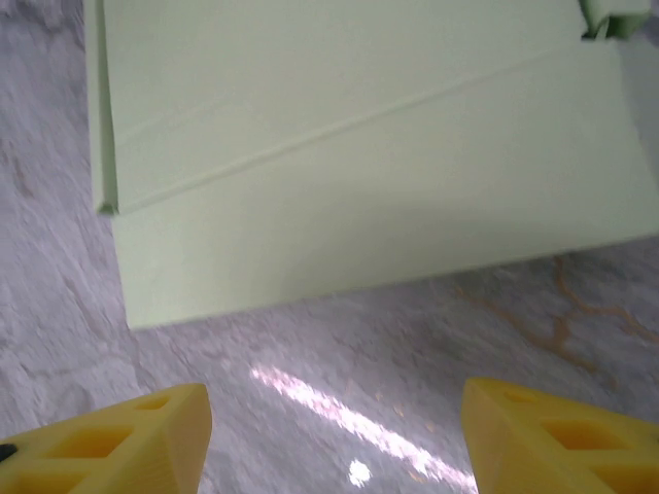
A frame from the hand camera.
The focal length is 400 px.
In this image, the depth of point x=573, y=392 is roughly 0.11m.
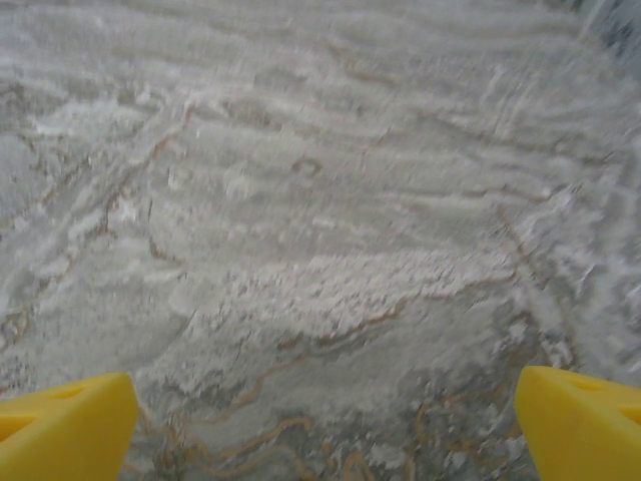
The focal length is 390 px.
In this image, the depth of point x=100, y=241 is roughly 0.16m.
